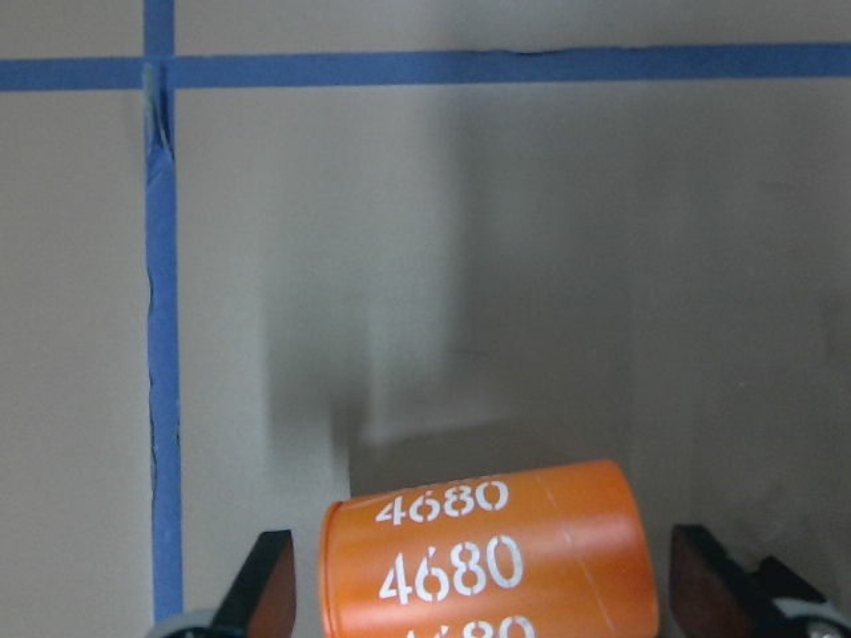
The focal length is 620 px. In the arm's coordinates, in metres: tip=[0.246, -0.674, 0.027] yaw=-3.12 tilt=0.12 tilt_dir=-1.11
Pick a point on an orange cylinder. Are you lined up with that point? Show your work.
Orange cylinder: at (524, 554)
Going straight down, the gripper lands at: (476, 542)
Offset right in the image ≈ 0.011 m
Offset up in the image ≈ 0.002 m
Image right, in the arm's axes = (cos(yaw), sin(yaw)) = (cos(-3.12), sin(-3.12)) = (-1.000, -0.022)
Image up, in the arm's axes = (-sin(yaw), cos(yaw)) = (0.022, -1.000)
Move = offset right · image right + offset up · image up = 0.011 · (-1.000, -0.022) + 0.002 · (0.022, -1.000) = (-0.011, -0.002) m
Goal = tip + move = (0.246, -0.674) + (-0.011, -0.002) = (0.235, -0.676) m
Length of the move = √((-0.011)² + (-0.002)²) = 0.011 m
Lined up (within 0.02 m)? 0.011 < 0.02, so yes
